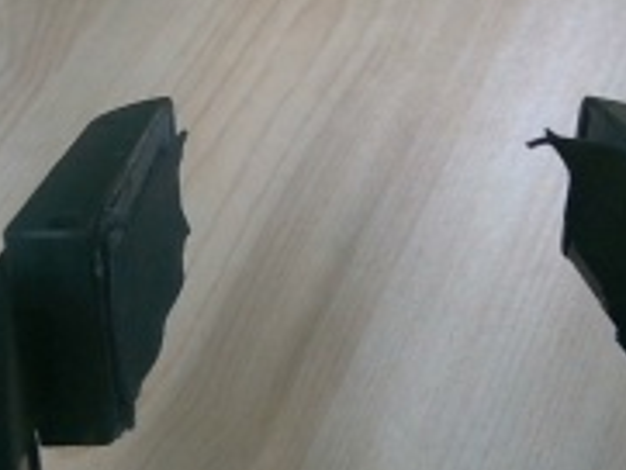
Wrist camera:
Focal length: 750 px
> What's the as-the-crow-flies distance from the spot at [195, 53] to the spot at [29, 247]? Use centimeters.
The Euclidean distance from the spot at [195, 53] to the spot at [29, 247] measures 11.3 cm.
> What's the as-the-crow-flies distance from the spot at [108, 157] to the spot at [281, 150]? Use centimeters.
The Euclidean distance from the spot at [108, 157] to the spot at [281, 150] measures 9.1 cm.
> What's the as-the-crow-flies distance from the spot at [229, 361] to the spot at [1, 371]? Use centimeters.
The Euclidean distance from the spot at [229, 361] to the spot at [1, 371] measures 10.8 cm.
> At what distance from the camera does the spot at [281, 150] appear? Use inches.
The z-distance from the camera to the spot at [281, 150] is 7.0 in.
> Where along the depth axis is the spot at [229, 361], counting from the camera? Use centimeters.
The spot at [229, 361] lies at roughly 17.2 cm from the camera.
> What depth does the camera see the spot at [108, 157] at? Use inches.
The spot at [108, 157] has a depth from the camera of 3.5 in.
